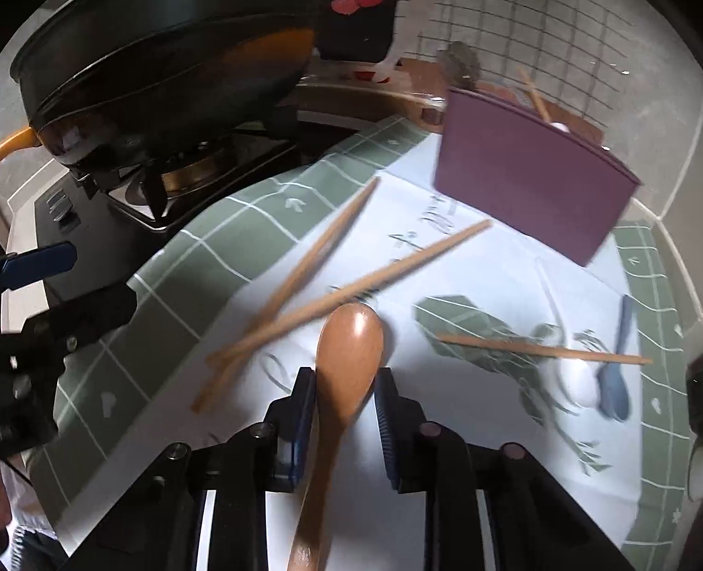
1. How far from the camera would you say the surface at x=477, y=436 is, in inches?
Around 4.4 in.
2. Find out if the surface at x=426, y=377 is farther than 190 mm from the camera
No
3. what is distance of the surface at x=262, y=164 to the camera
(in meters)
About 0.275 m from the camera.
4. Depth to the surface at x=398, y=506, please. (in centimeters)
Estimated at 9.3 cm.
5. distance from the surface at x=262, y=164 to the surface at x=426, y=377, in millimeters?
Best guess: 262 mm.
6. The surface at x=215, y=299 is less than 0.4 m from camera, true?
Yes
